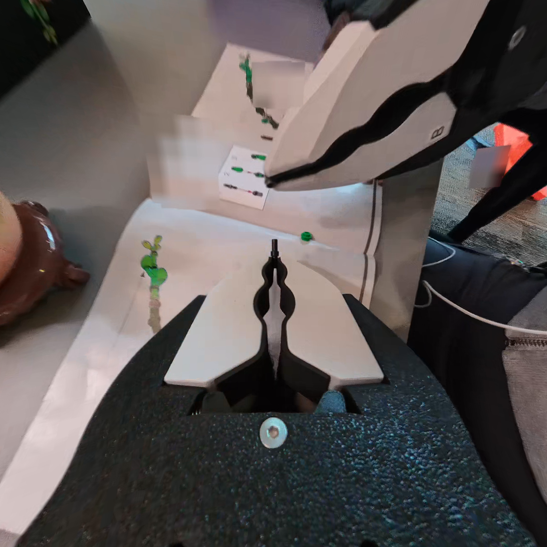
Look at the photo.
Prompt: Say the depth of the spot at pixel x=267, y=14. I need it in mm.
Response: about 256 millimetres

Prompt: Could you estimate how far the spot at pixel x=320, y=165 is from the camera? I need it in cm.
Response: about 10.4 centimetres

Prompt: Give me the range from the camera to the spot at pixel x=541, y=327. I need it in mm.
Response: about 190 millimetres

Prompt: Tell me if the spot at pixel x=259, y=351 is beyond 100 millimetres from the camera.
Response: no

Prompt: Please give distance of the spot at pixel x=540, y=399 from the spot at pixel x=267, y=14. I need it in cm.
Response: about 44.5 centimetres

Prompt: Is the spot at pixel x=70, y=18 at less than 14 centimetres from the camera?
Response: no

